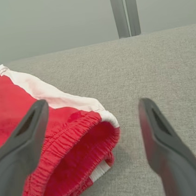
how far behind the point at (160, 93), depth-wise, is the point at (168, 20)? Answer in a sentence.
My estimate is 41.6 cm.

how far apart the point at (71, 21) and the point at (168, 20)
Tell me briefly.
Estimated: 30.1 cm.

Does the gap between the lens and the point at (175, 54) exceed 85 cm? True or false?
false

